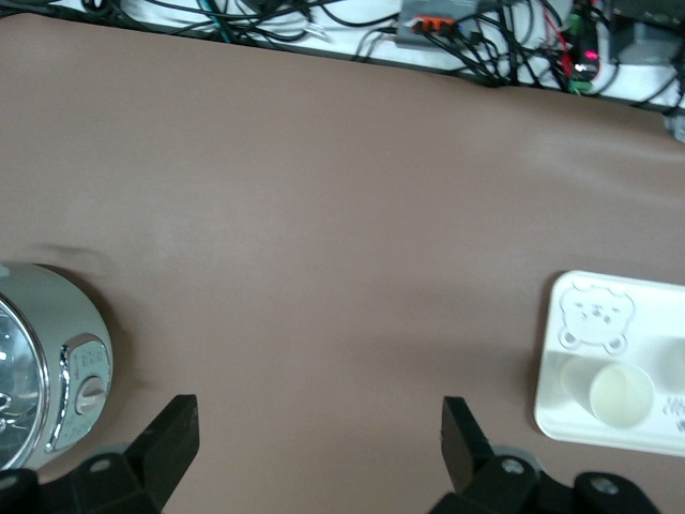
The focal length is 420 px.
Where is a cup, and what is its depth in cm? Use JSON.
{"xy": [614, 391], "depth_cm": 46.2}
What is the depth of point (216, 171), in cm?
53.6
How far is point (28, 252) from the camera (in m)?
0.53
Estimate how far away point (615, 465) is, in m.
0.55
